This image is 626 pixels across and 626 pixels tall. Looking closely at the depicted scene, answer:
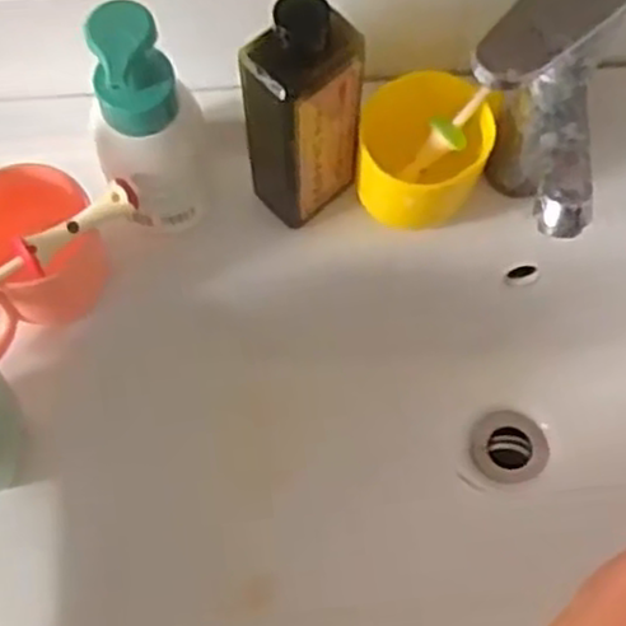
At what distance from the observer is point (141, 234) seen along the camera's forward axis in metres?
0.61

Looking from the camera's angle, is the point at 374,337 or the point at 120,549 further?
the point at 374,337

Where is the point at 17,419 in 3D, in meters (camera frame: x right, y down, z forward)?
(-0.177, 0.065, 0.539)

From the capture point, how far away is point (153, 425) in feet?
2.04

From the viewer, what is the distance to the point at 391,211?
0.57 metres

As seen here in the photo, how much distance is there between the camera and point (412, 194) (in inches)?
21.96

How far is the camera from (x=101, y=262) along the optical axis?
23.35 inches

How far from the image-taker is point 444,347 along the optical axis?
711 millimetres

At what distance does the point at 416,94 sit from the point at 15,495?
0.34 metres

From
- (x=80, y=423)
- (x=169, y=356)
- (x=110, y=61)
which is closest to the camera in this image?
(x=110, y=61)

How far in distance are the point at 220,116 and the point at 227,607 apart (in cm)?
34.2

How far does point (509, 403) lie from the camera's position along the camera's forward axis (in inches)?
27.94

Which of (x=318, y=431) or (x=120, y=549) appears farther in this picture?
(x=318, y=431)

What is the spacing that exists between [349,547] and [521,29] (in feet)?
1.38

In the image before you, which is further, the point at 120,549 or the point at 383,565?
the point at 383,565

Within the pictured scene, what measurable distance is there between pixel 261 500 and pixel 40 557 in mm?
175

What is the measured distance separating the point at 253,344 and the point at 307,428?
8.0 cm

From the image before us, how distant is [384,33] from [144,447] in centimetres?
31.2

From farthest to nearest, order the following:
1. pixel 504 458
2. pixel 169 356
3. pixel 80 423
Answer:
pixel 504 458 > pixel 169 356 > pixel 80 423

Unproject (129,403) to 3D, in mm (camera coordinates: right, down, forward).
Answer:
(-125, 63, 610)

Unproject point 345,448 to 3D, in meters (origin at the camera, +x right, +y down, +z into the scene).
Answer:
(0.026, 0.109, 0.707)

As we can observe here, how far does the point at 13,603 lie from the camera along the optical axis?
552 mm

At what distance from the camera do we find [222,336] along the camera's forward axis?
0.66 m
